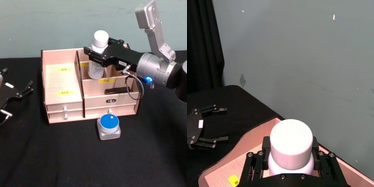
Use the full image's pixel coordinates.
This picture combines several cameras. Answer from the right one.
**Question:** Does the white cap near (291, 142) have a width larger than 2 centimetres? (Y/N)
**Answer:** Y

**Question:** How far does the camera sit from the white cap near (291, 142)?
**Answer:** 11.9 centimetres

